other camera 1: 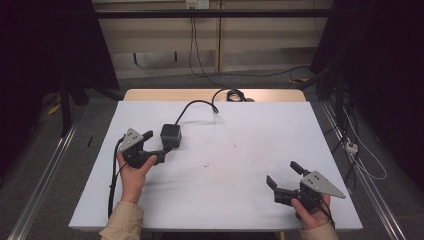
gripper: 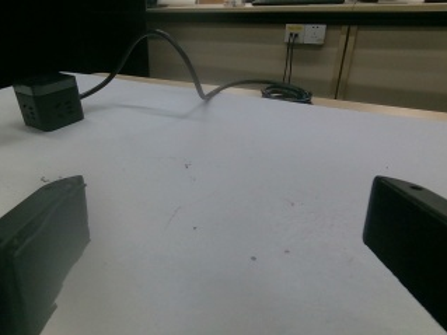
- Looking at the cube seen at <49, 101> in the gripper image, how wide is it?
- Roughly 2.9 in
